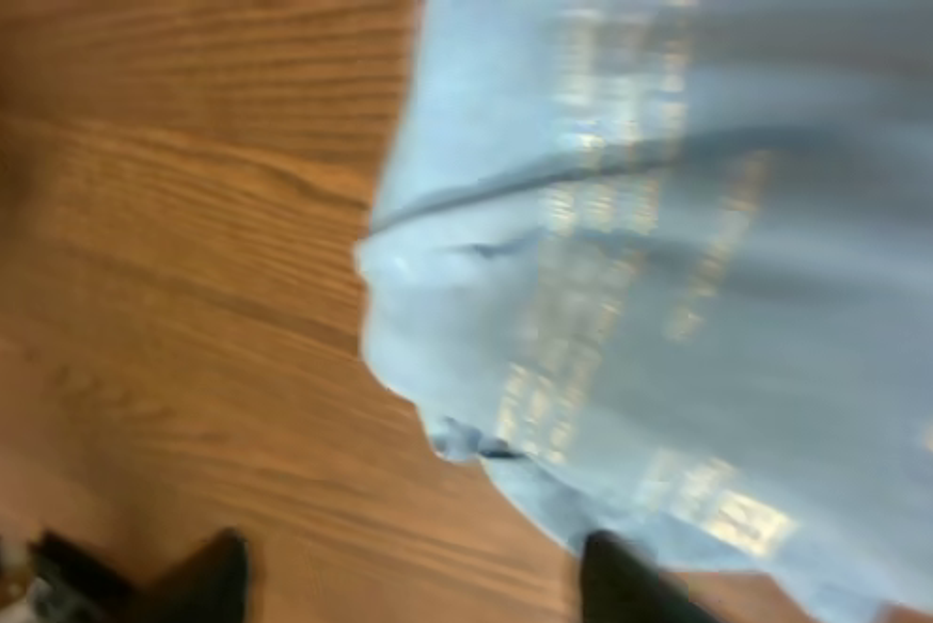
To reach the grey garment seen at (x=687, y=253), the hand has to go right.
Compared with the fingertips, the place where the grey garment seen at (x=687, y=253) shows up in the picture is higher.
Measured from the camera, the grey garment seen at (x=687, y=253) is 7.5 inches away.
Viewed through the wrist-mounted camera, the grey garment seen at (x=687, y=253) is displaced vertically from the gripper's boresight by 0.6 inches up.
